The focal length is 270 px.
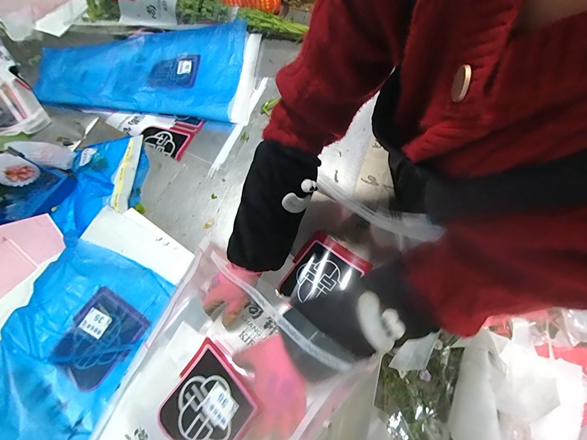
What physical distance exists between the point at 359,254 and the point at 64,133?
31.34 inches

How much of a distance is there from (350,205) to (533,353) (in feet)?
3.79

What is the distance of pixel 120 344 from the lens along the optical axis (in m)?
0.46

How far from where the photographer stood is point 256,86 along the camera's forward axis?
0.72 m

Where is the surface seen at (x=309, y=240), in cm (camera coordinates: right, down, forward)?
(3.1, 4.0, 52.2)

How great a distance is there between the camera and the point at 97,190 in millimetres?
584

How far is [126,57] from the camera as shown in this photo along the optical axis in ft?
2.56

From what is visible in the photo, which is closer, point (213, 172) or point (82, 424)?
point (82, 424)

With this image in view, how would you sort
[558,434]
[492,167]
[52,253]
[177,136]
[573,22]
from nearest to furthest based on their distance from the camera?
[573,22] → [492,167] → [52,253] → [177,136] → [558,434]

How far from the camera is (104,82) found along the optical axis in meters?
0.75

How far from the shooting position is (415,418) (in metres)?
1.06

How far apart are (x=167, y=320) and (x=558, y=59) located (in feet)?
1.70

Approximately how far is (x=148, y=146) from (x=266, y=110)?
11.91 inches

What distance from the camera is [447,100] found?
8.49 inches

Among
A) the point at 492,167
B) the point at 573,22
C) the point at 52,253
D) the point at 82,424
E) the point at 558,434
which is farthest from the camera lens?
the point at 558,434

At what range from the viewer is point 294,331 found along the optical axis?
0.34 meters

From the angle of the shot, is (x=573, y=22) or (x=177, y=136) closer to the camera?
(x=573, y=22)

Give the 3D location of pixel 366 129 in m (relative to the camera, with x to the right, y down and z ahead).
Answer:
(0.169, -0.209, 0.623)

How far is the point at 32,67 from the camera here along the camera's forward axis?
2.633ft

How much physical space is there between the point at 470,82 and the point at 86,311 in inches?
25.03

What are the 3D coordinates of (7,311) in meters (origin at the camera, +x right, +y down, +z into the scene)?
(-0.527, 0.169, 0.499)

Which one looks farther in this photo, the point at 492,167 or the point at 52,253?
the point at 52,253

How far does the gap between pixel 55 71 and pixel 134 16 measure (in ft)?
0.94
